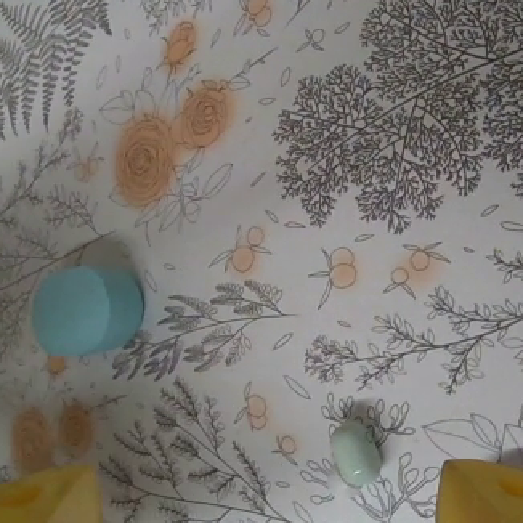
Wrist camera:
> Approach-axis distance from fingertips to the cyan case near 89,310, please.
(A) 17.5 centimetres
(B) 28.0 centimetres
A
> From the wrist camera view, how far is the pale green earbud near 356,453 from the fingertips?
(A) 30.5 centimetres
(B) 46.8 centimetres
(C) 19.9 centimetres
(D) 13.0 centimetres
D
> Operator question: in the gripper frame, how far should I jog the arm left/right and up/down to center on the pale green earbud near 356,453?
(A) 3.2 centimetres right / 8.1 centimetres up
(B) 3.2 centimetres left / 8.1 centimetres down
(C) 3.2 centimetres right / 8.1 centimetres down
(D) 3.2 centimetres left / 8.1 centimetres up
C
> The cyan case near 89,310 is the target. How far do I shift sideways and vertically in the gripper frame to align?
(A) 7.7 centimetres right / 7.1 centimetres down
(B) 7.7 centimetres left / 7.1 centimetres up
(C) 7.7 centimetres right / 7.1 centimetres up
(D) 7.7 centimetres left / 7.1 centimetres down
D
